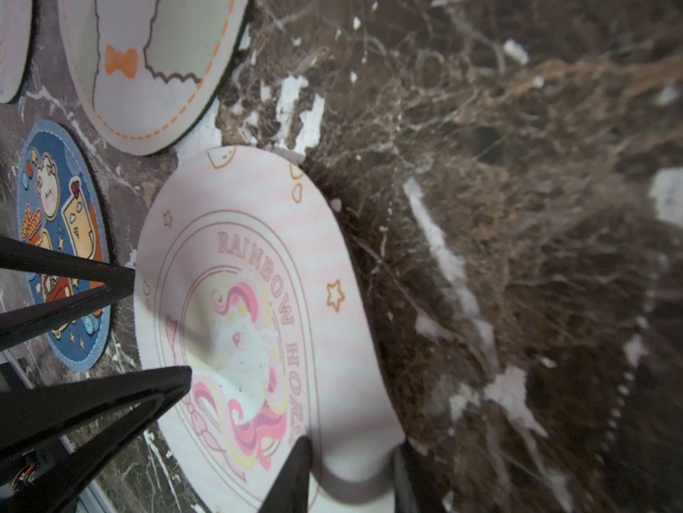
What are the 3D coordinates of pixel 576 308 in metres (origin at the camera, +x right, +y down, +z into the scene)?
(0.057, 0.012, 0.068)

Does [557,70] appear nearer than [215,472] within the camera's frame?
Yes

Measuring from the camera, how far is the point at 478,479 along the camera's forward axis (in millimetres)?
85

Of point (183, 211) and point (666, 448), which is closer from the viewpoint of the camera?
point (666, 448)

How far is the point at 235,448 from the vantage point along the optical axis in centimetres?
14.1

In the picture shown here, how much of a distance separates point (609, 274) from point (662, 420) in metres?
0.032

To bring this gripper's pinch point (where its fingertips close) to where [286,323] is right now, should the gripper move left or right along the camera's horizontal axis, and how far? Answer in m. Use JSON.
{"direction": "left", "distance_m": 0.029}

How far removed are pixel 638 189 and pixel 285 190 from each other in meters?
0.098

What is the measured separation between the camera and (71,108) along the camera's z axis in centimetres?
19.9

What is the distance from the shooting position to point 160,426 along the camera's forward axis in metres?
0.177

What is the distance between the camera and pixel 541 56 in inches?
2.63

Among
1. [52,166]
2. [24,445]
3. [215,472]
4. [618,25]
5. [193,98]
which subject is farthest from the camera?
[52,166]

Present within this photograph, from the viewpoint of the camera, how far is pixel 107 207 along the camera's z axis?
0.188 meters

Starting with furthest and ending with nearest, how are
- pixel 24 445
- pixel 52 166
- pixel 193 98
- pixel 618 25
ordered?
pixel 52 166
pixel 193 98
pixel 24 445
pixel 618 25

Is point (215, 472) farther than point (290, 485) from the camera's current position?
Yes

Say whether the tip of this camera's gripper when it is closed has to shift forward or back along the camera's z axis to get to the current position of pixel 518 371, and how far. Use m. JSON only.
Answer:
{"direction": "back", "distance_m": 0.018}

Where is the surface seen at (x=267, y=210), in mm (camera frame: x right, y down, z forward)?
(-28, -16, 113)

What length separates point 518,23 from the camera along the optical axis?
0.225 ft

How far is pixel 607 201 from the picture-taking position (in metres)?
0.064

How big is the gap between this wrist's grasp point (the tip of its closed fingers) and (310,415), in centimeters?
2.6

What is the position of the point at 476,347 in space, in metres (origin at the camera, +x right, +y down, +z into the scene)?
(0.039, 0.024, 0.081)

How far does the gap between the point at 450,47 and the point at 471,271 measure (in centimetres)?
5.7

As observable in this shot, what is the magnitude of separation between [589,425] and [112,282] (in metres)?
0.217

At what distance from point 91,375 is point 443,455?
273mm

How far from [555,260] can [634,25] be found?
0.048 metres

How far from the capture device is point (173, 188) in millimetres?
145

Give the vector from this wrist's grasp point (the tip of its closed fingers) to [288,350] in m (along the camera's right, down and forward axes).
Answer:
(-0.028, -0.016, 0.020)
